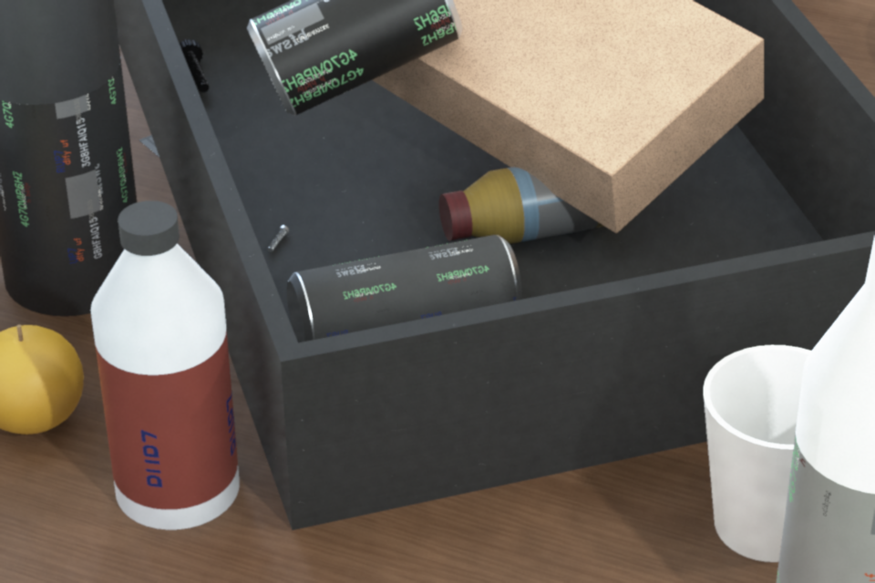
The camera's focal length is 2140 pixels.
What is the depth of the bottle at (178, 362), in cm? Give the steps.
Actual size: about 6.7 cm
Edges: (99, 372), (228, 356)
Size in pixels = sqrt((228 - 99)^2 + (372 - 356)^2) = 130 px
Depth = focal length * actual size / size in pixels = 2140 * 6.7 / 130 = 110.3 cm
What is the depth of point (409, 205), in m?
1.407
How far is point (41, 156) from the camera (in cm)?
124.8
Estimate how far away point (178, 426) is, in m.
1.129
